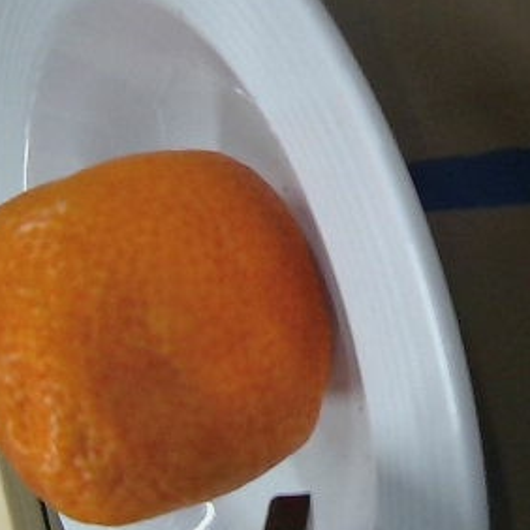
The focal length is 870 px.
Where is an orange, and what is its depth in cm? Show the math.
Location: (147, 322)
Edges: (91, 167), (203, 501)
Size in pixels = sqrt((203 - 91)^2 + (501 - 167)^2) = 352 px
Real size: about 6.5 cm
Distance from the camera = focal length * real size / size in pixels = 870 * 6.5 / 352 = 16.1 cm
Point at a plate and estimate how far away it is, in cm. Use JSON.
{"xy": [143, 21], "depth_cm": 18.8}
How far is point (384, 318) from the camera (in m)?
0.127
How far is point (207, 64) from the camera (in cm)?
18.7
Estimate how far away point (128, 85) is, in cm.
21.5
